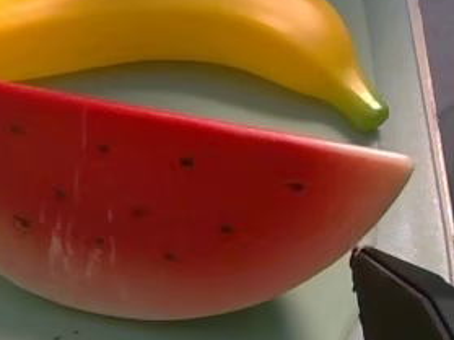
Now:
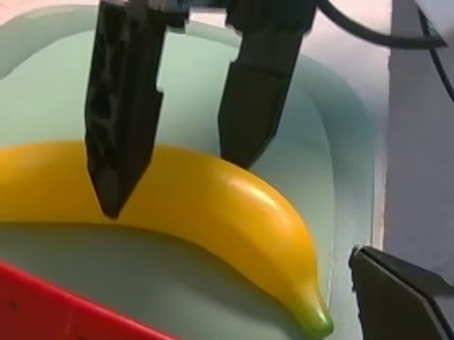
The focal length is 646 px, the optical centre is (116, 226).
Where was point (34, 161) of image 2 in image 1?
[17, 3]
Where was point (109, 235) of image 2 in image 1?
[115, 72]
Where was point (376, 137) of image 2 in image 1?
out of view
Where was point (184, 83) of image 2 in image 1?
out of view
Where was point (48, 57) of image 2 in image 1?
out of view
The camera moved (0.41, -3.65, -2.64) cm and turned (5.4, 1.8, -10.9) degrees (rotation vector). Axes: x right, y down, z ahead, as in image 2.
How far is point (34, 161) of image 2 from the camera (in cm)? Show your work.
Match in image 1: (17, 3)
Lens distortion: small
Corrected for the turn = (17, 3) rotated by (-5.4, -1.8, 10.9) degrees = (37, 52)
Disparity in y = 52 - 161 = -109 px
Pixels from centre = 52 - 226 = -174 px
Depth = (focal length × move down - pixels from centre × move ahead) / disparity = (646 × (-3.65) - (-174) × (-2.64)) / (-109) = (-2357.9 - 459.36) / (-109) = -2817.26 / (-109) = 25.8 cm
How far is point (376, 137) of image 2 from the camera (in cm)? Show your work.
Match in image 1: out of view, so can't triangulate
Depth by eye ≈ 32.5 cm
